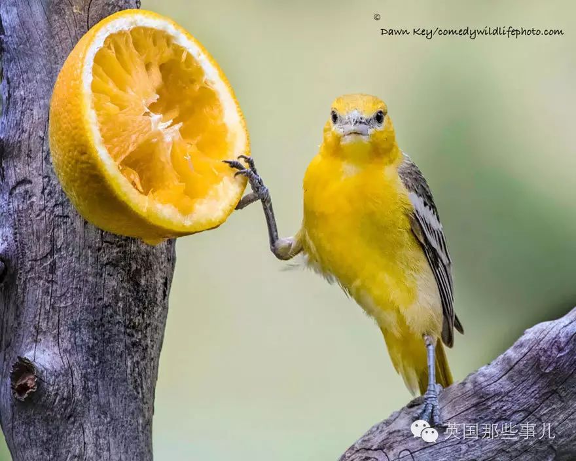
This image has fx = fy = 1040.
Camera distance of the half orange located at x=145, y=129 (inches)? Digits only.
13.1
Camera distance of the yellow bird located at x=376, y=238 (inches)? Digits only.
14.8
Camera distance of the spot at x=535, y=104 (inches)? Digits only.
14.8
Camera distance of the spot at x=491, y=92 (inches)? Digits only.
15.0
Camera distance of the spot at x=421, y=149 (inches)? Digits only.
15.8
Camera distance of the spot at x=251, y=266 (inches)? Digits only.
17.7
